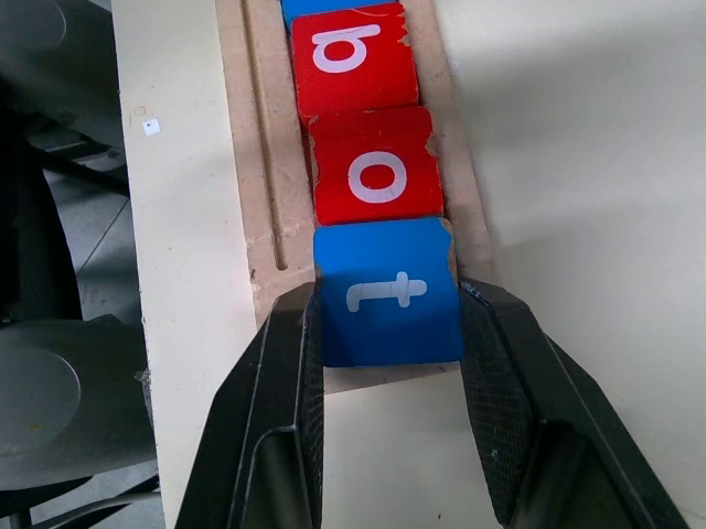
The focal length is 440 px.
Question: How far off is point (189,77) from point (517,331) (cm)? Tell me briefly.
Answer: The vector from point (517,331) to point (189,77) has a length of 13.1 cm.

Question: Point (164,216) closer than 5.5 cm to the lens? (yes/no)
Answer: No

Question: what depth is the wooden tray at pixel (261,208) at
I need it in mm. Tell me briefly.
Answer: In camera coordinates, the wooden tray at pixel (261,208) has a depth of 118 mm.

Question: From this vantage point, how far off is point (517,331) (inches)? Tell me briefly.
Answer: The camera is separated from point (517,331) by 2.8 in.

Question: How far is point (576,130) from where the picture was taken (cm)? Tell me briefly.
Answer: Relative to the camera, point (576,130) sits at a depth of 12.6 cm.

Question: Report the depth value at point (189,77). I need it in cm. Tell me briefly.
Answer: Looking through the camera, point (189,77) is about 14.4 cm away.

